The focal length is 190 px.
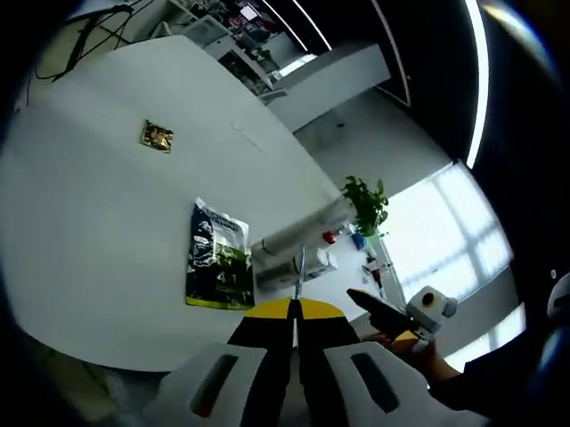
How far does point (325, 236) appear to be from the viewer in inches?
12.16

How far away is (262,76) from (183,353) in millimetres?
2843

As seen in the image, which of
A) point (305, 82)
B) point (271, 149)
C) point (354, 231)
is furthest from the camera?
point (305, 82)

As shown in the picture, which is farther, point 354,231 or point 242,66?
point 242,66

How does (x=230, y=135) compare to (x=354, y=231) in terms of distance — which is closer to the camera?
(x=230, y=135)

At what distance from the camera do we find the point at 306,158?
123.1 cm

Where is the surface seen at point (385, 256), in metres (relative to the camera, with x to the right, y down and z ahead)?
(1.263, 0.567, 2.194)

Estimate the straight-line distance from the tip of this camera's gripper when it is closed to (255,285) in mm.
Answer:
187

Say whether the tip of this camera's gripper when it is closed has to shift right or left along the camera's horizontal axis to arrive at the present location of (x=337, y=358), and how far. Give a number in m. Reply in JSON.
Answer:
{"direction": "right", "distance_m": 0.019}

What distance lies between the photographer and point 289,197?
617mm

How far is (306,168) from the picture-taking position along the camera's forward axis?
1.07 meters

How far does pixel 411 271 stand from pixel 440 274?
41.4 cm

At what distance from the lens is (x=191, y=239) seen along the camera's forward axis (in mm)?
227

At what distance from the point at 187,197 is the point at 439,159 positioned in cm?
319.6

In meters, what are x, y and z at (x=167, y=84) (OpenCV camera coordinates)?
(-0.296, -0.318, 0.307)

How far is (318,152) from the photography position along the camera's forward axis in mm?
3358

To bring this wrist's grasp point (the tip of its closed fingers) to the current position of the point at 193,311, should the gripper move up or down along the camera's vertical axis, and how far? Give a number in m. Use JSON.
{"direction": "down", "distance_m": 0.066}

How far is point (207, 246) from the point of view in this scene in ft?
0.80

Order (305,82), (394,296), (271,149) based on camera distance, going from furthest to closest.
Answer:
(305,82), (394,296), (271,149)

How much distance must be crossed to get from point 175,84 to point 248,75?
10.161 feet

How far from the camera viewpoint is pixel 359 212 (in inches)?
41.61

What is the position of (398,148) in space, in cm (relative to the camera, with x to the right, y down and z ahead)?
(178.4, -106.1, 255.6)

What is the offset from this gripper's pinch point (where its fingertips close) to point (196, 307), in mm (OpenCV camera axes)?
(-108, 62, 62)

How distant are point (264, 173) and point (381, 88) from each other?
13.181 feet

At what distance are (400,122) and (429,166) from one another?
1047mm

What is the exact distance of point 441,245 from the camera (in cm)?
181.7

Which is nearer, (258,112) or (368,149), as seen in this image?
(258,112)
